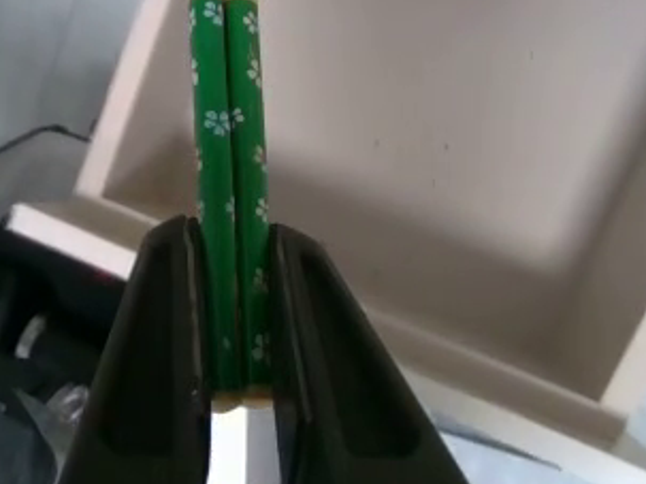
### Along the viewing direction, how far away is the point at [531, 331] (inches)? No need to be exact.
~22 inches

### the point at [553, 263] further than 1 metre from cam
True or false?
False

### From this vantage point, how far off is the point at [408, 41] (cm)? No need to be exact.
~55 centimetres

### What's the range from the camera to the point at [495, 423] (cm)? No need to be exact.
~36 centimetres

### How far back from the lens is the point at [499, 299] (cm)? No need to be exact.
~56 centimetres

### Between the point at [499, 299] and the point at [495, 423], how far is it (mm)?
~210 millimetres

